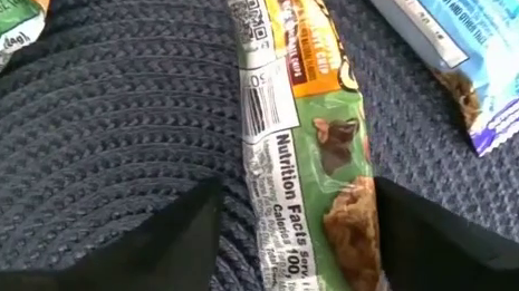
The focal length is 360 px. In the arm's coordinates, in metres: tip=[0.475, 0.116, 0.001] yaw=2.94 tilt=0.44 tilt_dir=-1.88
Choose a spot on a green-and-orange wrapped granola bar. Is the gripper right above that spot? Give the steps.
Green-and-orange wrapped granola bar: at (305, 139)
Spot straight below the gripper: (293, 191)
Error right in the image ≈ -0.002 m
Error up in the image ≈ 0.015 m
Image right, in the arm's axes = (cos(yaw), sin(yaw)) = (cos(2.94), sin(2.94)) = (-0.980, 0.200)
Image up, in the arm's axes = (-sin(yaw), cos(yaw)) = (-0.200, -0.980)
Move = error right · image right + error up · image up = -0.002 · (-0.980, 0.200) + 0.015 · (-0.200, -0.980) = (-0.001, -0.015) m
New position = tip + move = (0.475, 0.116) + (-0.001, -0.015) = (0.474, 0.101) m
Distance to move = √((-0.001)² + (-0.015)²) = 0.015 m
Lined up (within 0.02 m)? 0.015 < 0.02, so yes
